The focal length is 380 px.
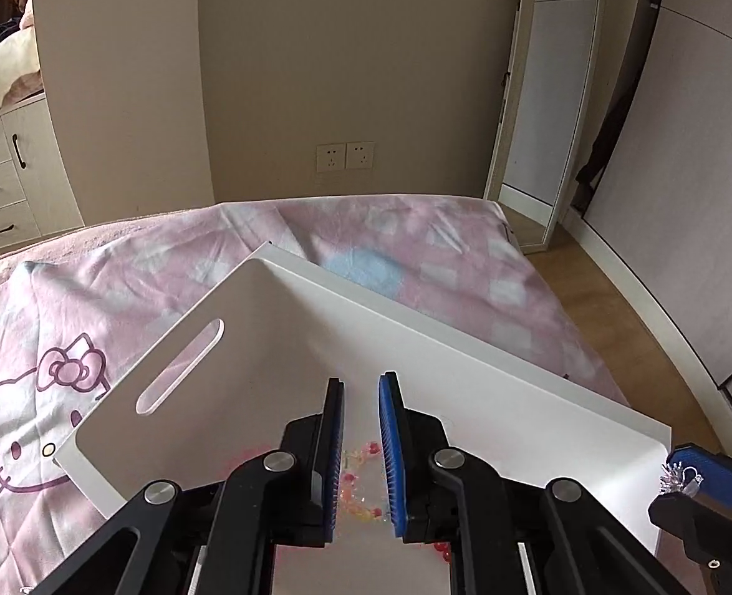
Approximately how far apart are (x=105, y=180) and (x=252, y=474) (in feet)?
3.144

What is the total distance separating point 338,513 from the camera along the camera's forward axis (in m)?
0.220

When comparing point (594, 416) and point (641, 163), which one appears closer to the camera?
point (594, 416)

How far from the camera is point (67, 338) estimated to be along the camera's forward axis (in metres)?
0.264

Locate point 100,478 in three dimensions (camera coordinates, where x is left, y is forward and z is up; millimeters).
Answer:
(118, 127, -82)

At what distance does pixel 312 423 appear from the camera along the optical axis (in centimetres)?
9.7

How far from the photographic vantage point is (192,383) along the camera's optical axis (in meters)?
0.220

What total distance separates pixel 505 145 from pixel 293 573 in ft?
3.800

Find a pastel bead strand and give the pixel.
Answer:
(361, 482)

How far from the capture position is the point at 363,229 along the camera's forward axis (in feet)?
1.318

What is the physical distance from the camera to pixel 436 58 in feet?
2.925

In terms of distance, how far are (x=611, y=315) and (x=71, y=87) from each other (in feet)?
5.755

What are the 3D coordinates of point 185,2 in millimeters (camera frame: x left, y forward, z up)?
(354, 527, 586)

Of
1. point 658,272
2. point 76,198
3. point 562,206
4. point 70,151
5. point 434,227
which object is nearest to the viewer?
point 434,227

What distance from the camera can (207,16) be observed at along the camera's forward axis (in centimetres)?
62.0

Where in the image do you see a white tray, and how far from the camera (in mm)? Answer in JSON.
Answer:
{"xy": [445, 338], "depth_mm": 203}

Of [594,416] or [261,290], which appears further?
[261,290]

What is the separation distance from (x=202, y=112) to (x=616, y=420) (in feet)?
2.906

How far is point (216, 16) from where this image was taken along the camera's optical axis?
62.9cm

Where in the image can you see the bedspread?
(8, 360)
